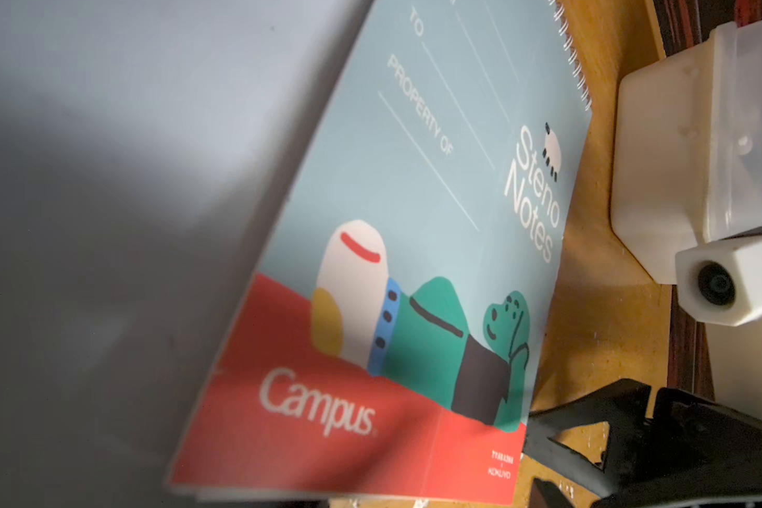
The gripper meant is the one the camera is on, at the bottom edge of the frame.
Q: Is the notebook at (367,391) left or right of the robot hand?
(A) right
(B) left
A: B
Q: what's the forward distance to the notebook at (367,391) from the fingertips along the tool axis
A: 0.014 m
